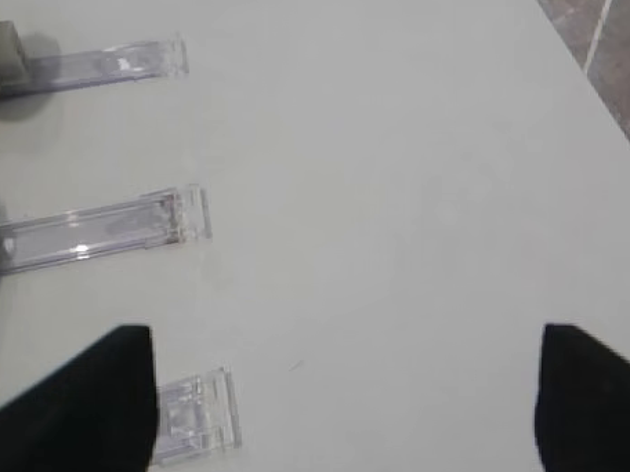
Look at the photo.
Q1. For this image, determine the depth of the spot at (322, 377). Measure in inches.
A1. The camera is 12.1 in from the spot at (322, 377).

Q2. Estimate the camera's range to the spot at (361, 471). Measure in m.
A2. It's roughly 0.285 m from the lens.

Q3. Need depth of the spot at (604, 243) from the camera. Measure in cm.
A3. The depth is 35.7 cm.

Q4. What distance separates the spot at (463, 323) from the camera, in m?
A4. I'd estimate 0.326 m.

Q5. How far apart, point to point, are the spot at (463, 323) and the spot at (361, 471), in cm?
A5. 8.7 cm or so.

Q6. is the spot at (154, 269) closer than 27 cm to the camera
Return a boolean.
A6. false

